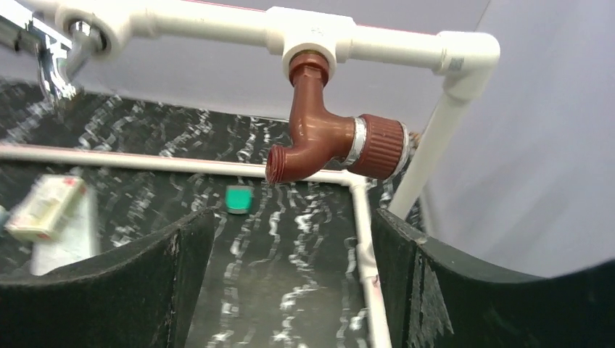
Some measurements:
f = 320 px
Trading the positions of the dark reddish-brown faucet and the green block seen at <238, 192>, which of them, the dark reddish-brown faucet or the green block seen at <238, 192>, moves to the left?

the dark reddish-brown faucet

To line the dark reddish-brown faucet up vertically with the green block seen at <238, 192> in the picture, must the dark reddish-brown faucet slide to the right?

no

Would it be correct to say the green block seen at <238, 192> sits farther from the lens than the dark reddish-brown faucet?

yes

